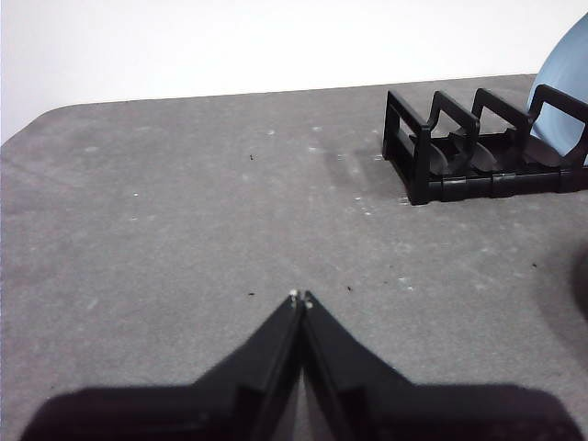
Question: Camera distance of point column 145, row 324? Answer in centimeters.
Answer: 28.6 cm

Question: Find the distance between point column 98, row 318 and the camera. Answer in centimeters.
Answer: 29.3 cm

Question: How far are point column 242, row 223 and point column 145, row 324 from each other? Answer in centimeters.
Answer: 13.1 cm

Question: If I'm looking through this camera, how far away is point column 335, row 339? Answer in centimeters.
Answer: 9.7 cm

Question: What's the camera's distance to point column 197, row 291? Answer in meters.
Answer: 0.310 m

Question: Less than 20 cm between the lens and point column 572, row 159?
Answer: No

